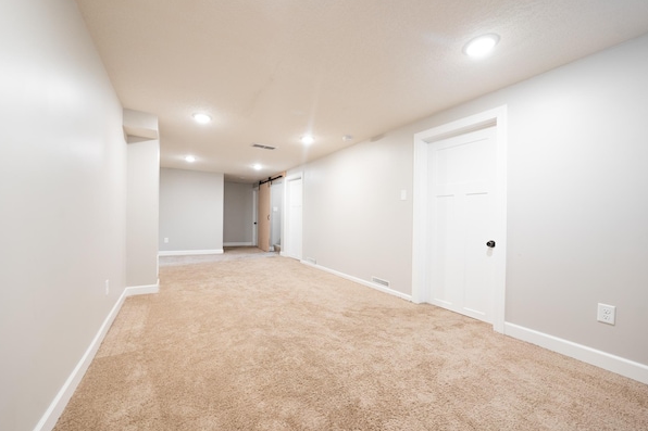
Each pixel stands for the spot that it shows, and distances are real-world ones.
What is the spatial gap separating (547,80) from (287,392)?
3079 millimetres

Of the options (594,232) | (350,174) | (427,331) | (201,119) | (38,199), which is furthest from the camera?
(350,174)

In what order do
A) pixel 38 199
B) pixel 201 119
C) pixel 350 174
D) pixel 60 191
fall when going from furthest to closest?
pixel 350 174 > pixel 201 119 > pixel 60 191 > pixel 38 199

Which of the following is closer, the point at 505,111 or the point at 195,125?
the point at 505,111

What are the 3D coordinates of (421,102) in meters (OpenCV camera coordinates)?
(1.06, -1.22, 2.94)

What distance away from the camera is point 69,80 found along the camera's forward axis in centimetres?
155

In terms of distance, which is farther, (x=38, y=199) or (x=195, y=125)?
(x=195, y=125)

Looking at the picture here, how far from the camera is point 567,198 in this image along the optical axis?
6.97ft

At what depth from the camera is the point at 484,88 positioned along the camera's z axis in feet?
8.47

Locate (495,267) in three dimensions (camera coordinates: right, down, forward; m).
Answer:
(1.63, 0.50, 2.56)

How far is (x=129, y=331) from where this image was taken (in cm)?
242

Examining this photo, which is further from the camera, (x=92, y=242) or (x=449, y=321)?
(x=449, y=321)

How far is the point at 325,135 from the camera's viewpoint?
4.15m

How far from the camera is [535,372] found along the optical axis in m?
1.83

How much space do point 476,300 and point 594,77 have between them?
2.13m

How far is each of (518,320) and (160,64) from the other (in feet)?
12.5

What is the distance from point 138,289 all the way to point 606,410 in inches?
178

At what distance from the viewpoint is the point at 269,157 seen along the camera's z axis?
583 centimetres

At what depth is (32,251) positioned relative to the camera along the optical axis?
1156mm

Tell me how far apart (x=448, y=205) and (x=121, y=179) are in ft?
12.3

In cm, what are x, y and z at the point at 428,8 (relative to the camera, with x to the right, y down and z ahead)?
(63, -125, 163)

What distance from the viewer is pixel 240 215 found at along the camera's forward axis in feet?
32.5

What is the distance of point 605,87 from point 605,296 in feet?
4.99
